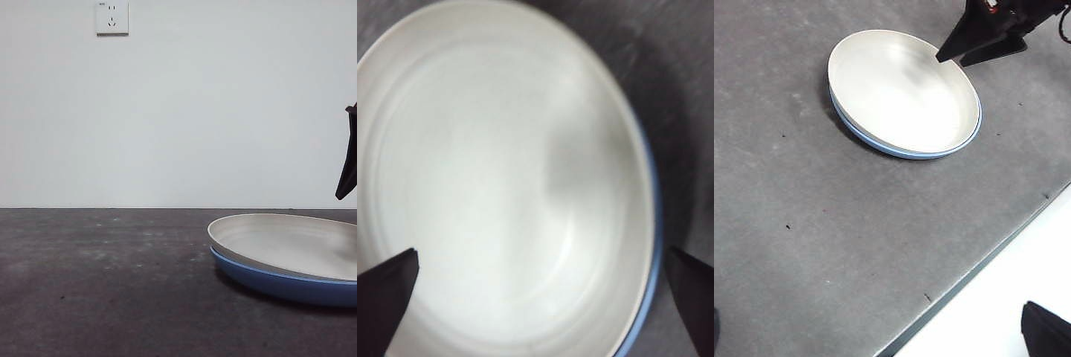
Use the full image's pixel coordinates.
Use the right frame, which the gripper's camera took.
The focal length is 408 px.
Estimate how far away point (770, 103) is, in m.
0.496
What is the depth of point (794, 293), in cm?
38.3
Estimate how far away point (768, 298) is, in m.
0.376
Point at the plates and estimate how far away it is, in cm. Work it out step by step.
Location: (900, 90)
Endpoints: (837, 44), (963, 146)
Apparent size = √((963 - 837)² + (146 - 44)²) = 162 px
Physical size ≈ 20.4 cm
Distance from the camera = focal length × physical size / apparent size = 408 × 20.4 / 162 = 51.4 cm
